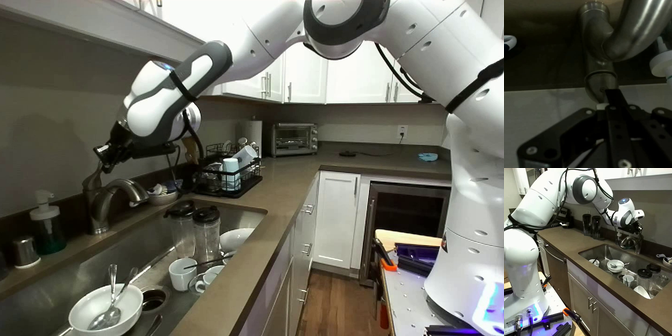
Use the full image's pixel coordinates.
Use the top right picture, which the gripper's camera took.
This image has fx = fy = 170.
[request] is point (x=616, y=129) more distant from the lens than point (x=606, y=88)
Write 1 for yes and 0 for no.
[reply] 0
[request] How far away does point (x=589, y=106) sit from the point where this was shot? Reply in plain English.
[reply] Measured from the camera, point (x=589, y=106) is 35.0 centimeters away.
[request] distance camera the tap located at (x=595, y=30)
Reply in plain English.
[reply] The tap located at (x=595, y=30) is at a depth of 24.2 centimeters.
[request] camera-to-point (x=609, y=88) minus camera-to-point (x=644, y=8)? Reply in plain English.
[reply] Point (x=609, y=88) is more remote from the camera than point (x=644, y=8) by 13.1 centimeters.
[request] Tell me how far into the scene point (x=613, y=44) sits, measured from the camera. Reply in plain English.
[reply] In this image, the depth of point (x=613, y=44) is roughly 14.3 centimeters.
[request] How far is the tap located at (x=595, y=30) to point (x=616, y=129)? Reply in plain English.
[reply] Straight-line distance, the tap located at (x=595, y=30) to point (x=616, y=129): 17.8 centimeters.
